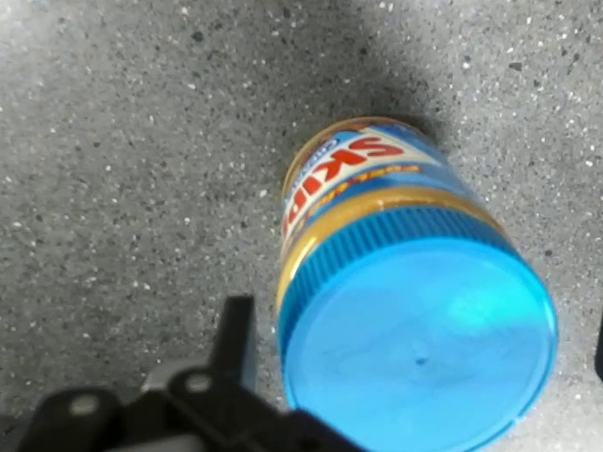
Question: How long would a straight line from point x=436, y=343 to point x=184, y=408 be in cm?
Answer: around 7.2cm

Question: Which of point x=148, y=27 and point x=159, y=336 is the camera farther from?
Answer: point x=159, y=336

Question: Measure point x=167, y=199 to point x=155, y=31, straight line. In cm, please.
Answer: around 7.0cm

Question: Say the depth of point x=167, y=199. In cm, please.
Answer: around 28.0cm

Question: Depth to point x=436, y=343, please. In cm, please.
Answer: around 15.6cm

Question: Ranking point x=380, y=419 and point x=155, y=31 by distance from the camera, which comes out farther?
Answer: point x=155, y=31

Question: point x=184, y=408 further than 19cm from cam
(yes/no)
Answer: no

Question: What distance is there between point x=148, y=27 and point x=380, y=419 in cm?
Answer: around 17.7cm

